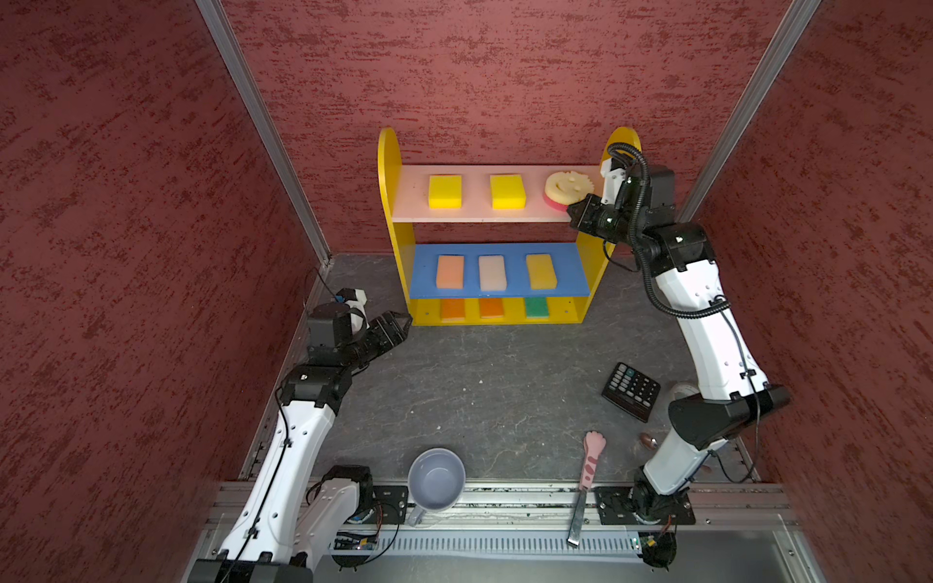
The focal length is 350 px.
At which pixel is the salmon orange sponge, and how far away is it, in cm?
(451, 269), 97.2 cm
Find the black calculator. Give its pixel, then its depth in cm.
(633, 392), 89.8 cm
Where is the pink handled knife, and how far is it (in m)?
(595, 444), 0.815 m
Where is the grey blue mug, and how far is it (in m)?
(438, 476), 0.787 m
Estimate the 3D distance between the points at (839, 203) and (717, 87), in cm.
39.7
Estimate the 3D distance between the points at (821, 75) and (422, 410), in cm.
111.8
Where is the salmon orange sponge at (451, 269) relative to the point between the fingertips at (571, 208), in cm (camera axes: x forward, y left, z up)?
24.8, 26.6, -11.2
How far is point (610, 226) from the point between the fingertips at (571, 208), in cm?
14.7
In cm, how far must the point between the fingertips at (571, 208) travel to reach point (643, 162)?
24.3
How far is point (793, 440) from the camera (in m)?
0.749
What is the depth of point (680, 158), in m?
0.990
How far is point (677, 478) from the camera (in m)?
0.593
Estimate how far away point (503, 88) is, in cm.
83.7
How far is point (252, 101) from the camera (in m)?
0.850
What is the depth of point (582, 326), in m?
1.056
